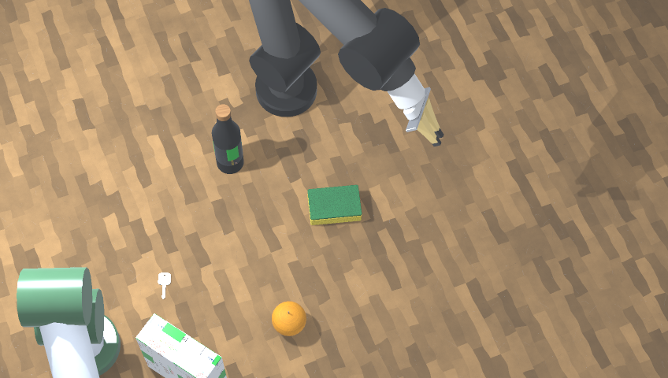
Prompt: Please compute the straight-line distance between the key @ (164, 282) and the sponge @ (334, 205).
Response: Somewhere around 1.3 ft.

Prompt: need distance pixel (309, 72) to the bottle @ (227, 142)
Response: About 1.0 ft, straight-line.

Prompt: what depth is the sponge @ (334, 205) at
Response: The sponge @ (334, 205) sits about 8.2 ft away.

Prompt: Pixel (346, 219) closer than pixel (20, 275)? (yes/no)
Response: No

